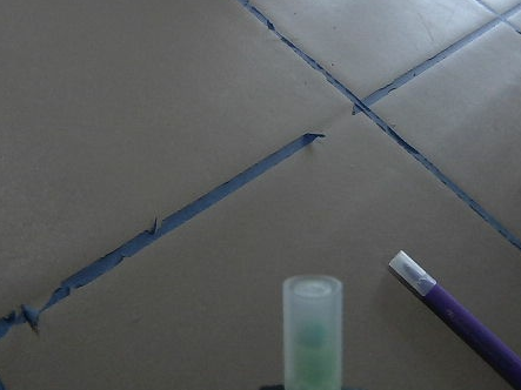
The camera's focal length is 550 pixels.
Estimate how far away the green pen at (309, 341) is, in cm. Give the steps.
True size ≈ 1.8 cm
Edges: (282, 341), (342, 341)
Size in pixels = 342 - 282 = 60 px
Depth = focal length * true size / size in pixels = 550 * 1.8 / 60 = 16.5 cm
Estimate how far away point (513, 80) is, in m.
0.71
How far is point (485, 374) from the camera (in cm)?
39.3
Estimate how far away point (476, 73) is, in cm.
68.9
